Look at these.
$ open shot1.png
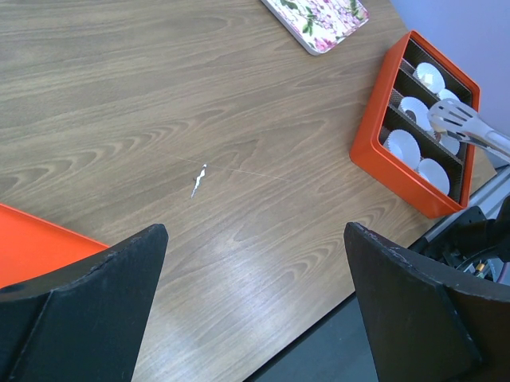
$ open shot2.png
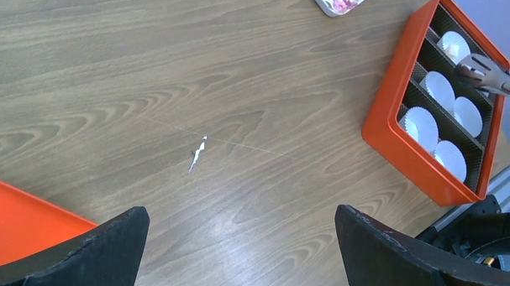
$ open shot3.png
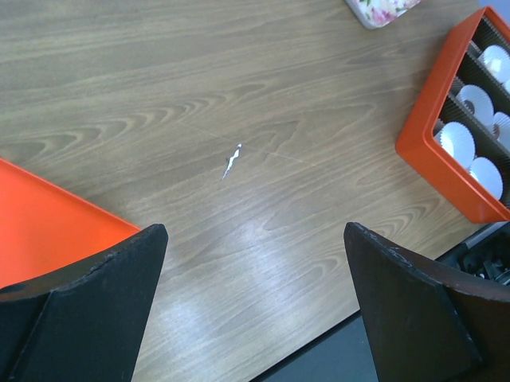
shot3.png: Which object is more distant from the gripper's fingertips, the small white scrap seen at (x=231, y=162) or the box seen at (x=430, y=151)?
the box
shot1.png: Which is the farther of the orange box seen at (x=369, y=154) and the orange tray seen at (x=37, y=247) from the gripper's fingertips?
the orange box
